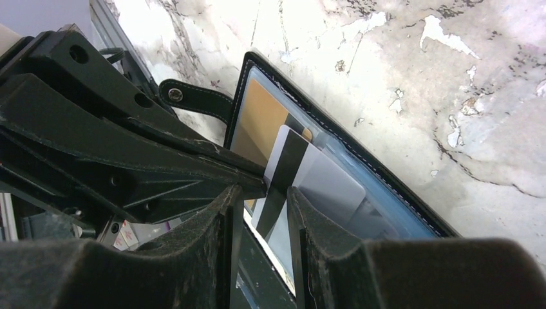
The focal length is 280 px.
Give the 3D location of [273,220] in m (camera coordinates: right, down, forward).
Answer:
(-0.001, 0.040, 0.175)

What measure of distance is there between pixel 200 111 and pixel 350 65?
0.12 meters

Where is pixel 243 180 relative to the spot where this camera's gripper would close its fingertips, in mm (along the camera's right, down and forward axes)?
(-12, -5, 8)

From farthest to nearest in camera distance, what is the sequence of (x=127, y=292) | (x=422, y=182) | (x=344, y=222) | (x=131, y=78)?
(x=131, y=78) > (x=344, y=222) > (x=422, y=182) > (x=127, y=292)

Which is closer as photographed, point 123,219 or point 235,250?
point 235,250

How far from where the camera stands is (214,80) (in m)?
0.21

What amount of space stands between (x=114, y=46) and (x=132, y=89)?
35.1 centimetres

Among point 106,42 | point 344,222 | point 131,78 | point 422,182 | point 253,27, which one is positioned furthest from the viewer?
point 106,42

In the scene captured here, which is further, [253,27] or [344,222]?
[253,27]

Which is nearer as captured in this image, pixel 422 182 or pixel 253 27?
pixel 422 182

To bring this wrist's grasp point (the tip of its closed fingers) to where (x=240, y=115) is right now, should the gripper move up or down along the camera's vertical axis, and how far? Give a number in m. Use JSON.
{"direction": "up", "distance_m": 0.045}

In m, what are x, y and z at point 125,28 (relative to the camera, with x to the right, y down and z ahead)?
(-0.193, -0.166, 0.358)

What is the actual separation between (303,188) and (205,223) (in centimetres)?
6.8

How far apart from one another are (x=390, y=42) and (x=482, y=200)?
63mm

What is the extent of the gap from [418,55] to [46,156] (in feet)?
0.50

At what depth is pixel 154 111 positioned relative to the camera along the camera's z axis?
145 millimetres

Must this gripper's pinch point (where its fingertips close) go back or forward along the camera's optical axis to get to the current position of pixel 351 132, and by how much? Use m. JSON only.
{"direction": "back", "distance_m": 0.024}

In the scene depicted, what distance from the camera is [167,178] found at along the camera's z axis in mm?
152

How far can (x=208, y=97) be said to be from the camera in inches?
7.51

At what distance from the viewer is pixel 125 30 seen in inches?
14.20

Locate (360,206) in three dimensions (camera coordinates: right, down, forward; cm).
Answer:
(3.9, 2.3, 12.6)

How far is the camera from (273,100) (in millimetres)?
154

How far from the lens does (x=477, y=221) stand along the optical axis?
94 millimetres

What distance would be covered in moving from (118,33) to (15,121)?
13.94 inches

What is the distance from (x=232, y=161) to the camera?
15.7 centimetres

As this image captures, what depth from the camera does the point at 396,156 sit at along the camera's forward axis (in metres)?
0.11

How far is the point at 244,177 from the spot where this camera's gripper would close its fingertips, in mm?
16
